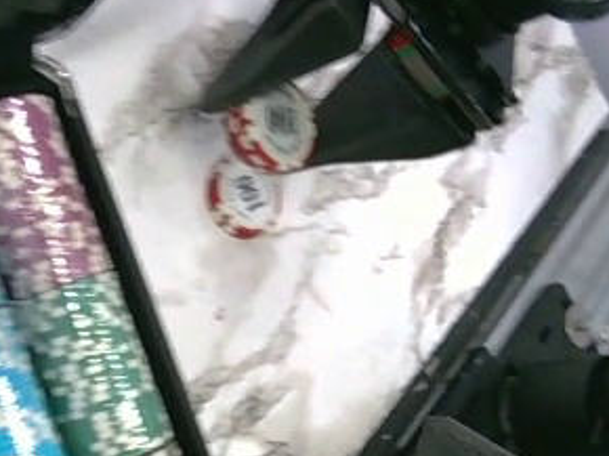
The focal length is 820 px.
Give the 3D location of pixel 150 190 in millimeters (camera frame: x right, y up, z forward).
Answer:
(-70, 17, 372)

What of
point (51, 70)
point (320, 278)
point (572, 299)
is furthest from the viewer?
point (572, 299)

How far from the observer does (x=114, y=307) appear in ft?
0.959

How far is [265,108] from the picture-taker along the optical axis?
33.6cm

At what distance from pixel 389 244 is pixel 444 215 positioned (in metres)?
0.055

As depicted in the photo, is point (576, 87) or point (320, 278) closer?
point (320, 278)

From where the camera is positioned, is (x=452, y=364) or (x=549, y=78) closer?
(x=452, y=364)

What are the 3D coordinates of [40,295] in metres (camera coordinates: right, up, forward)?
(-0.092, -0.023, 0.280)

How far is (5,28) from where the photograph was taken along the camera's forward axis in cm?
29.0

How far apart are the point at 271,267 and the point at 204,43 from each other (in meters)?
0.115

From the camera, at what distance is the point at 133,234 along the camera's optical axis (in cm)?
36.1

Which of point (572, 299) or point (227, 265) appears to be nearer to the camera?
point (227, 265)

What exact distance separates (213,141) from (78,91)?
0.237 ft

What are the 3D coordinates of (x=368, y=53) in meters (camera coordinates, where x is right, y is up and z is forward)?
(0.022, 0.062, 0.310)

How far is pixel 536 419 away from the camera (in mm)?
469

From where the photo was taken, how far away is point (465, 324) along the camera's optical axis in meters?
0.505

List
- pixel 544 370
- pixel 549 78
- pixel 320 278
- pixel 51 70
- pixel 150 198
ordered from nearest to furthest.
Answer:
pixel 51 70, pixel 150 198, pixel 320 278, pixel 544 370, pixel 549 78

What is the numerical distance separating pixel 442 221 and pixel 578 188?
0.165 metres

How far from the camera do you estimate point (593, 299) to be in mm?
607

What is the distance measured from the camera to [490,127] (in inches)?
12.94

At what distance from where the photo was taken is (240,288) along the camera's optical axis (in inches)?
15.55

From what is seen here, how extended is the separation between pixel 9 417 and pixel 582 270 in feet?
1.498

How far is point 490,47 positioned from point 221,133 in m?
0.141
